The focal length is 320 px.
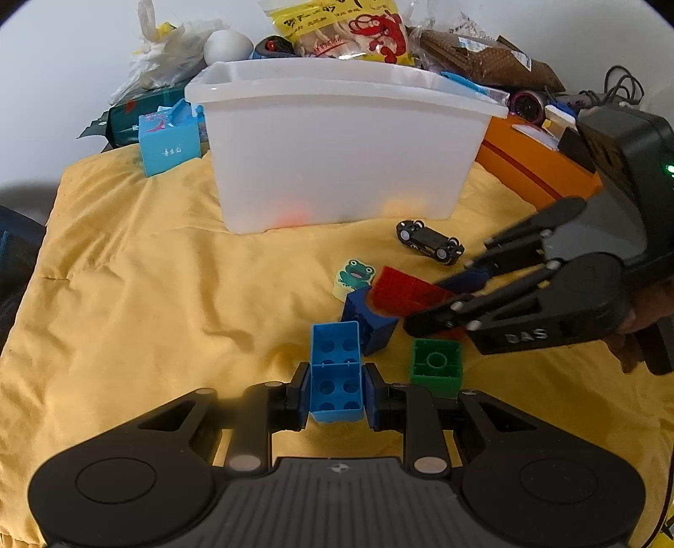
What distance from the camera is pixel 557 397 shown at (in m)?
0.18

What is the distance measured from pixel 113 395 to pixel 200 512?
16.4 cm

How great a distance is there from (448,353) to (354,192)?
165mm

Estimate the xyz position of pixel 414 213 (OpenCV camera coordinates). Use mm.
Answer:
(79, -87, 303)

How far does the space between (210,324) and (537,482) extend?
0.19 m

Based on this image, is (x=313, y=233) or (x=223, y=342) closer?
(x=223, y=342)

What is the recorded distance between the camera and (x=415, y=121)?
8.59 inches

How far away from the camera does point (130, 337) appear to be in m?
0.18

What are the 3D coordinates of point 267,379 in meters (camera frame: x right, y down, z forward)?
(-0.041, 0.047, 0.178)

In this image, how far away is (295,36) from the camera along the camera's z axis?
0.46 m

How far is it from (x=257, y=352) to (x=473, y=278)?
0.15m

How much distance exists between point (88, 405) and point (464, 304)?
24.3 centimetres

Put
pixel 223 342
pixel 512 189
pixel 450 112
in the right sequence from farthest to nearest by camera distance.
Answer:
1. pixel 512 189
2. pixel 450 112
3. pixel 223 342

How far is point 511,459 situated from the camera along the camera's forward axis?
0.06m

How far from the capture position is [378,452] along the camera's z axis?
6.29 inches

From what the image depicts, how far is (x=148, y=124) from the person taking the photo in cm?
31.4

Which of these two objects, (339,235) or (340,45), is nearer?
(339,235)

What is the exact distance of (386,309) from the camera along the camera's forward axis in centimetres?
20.6

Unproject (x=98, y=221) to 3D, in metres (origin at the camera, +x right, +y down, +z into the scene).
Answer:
(-0.249, -0.081, 0.252)

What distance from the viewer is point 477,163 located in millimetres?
421

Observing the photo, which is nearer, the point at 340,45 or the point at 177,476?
the point at 177,476

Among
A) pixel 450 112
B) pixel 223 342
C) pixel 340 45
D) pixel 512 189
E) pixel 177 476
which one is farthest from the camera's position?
pixel 340 45

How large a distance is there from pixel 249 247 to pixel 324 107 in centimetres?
12.9
